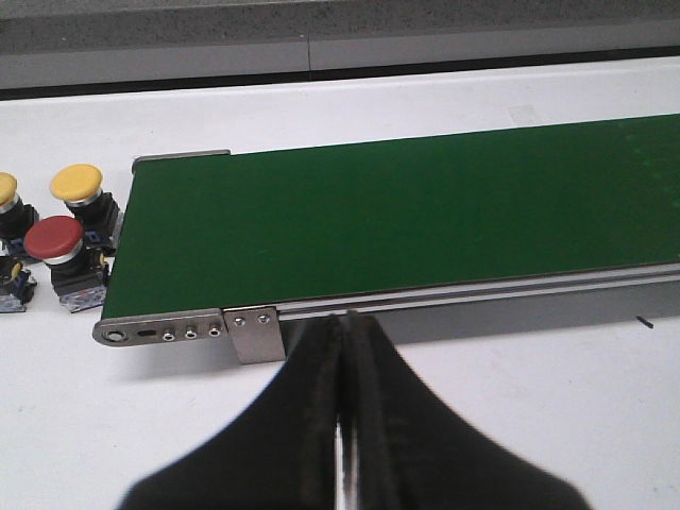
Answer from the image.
**Question:** Work out how far the spot at x=209, y=20 is from the spot at x=95, y=464. I need it in centimeters.
**Answer:** Estimated: 43.0 cm.

**Question:** Checking: how far is the spot at x=38, y=363 from my camera right now in centimeters?
**Answer:** About 38.7 cm.

**Question:** what is distance between the spot at x=17, y=36 and the spot at x=152, y=358
I need it in centimeters.
**Answer:** Roughly 39.4 cm.

**Question:** Find the depth of the spot at x=152, y=358. I need it in centimeters.
**Answer:** The depth is 38.8 cm.

